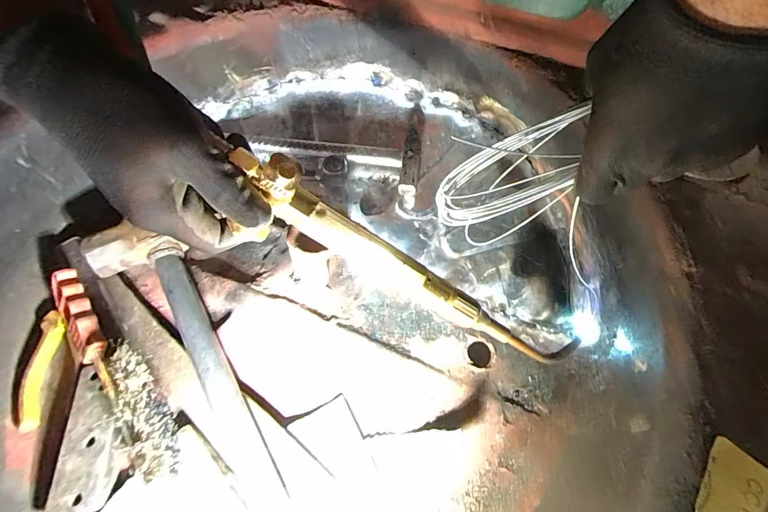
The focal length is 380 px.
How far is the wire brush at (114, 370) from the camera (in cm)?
34.2
